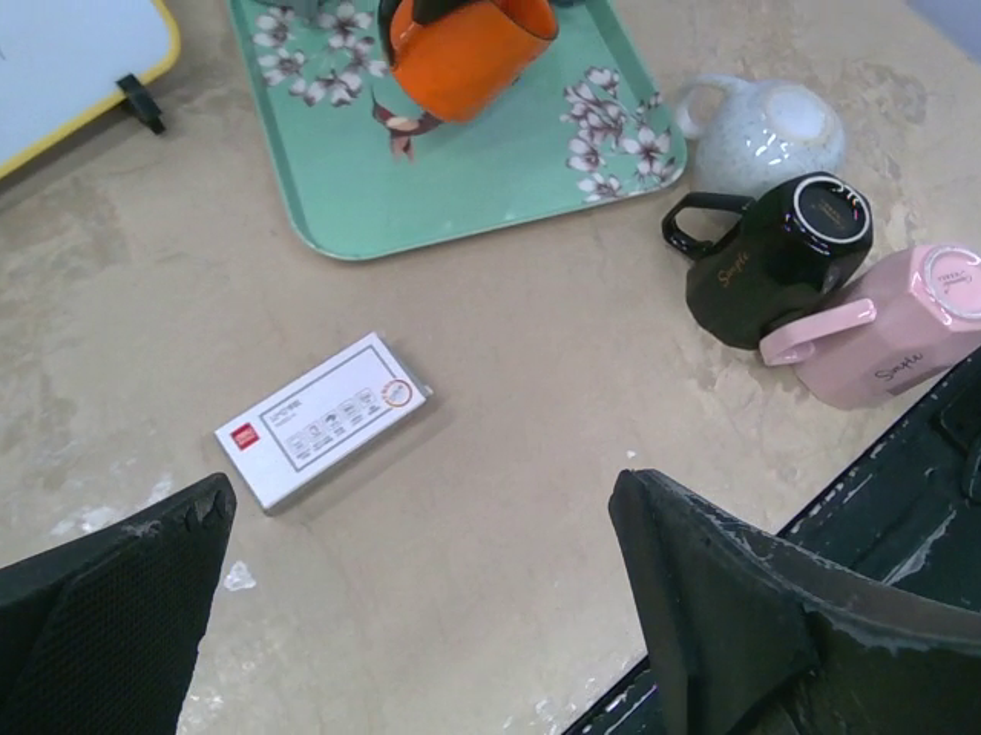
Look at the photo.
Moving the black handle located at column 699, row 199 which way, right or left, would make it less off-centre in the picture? left
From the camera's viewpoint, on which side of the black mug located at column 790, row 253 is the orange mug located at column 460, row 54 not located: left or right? right
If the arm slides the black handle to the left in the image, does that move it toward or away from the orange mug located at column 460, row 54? toward
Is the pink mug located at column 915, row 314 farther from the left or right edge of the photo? left
